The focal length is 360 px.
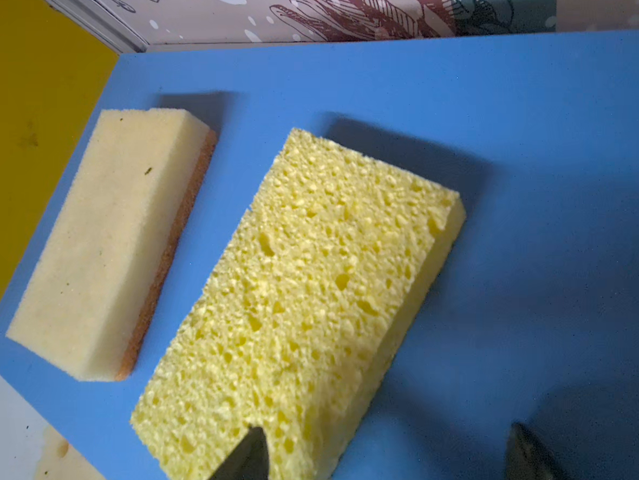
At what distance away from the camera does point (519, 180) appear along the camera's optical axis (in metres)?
0.107

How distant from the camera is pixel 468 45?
0.132 meters

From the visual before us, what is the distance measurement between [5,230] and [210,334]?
0.200 meters

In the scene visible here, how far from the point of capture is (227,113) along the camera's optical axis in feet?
0.660

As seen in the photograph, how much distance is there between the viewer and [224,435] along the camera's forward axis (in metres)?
0.122

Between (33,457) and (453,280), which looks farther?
(33,457)

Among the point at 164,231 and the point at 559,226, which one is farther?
the point at 164,231

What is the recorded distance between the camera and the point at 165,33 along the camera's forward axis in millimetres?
596

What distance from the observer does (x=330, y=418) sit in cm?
10.5

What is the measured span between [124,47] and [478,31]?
22.28 inches

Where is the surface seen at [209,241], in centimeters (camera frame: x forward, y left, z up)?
(18.0, 4.8, 0.0)

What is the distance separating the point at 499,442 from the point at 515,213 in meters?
0.062

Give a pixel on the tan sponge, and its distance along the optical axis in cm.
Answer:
(111, 247), 18.4 cm

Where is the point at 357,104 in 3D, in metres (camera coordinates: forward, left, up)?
(0.154, -0.017, 0.054)

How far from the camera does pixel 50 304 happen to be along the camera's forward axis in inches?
7.75

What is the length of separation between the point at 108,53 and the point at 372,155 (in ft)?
0.767

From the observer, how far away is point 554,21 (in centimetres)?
26.7

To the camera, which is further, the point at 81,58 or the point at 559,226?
the point at 81,58
